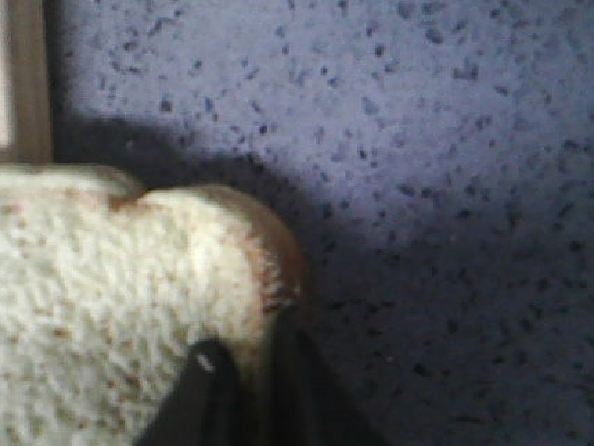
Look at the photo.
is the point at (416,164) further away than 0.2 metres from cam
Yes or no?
No

